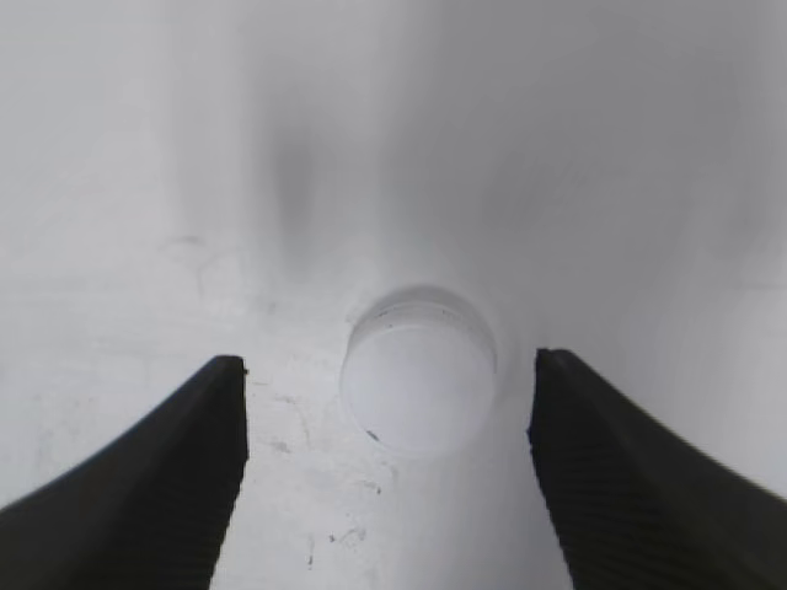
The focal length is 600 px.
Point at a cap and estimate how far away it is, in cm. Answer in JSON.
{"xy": [418, 366], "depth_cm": 15.6}
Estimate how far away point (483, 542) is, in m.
0.173
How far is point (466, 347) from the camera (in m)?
0.153
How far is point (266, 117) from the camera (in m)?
0.140
